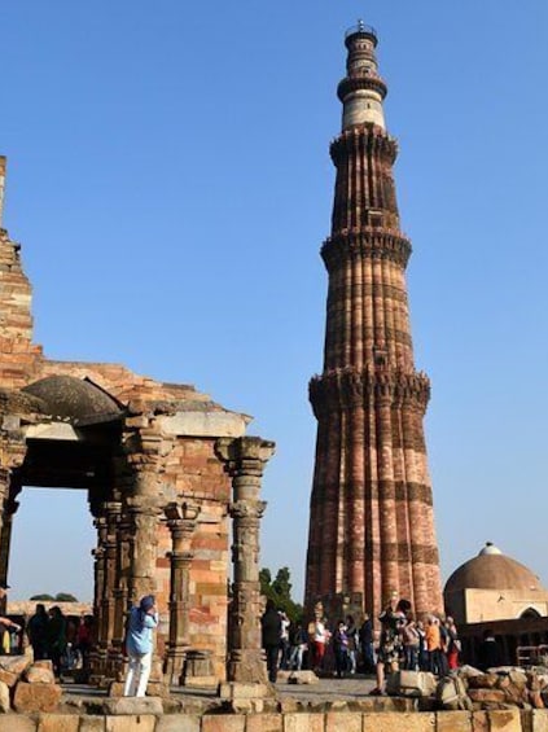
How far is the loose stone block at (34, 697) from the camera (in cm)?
631.6
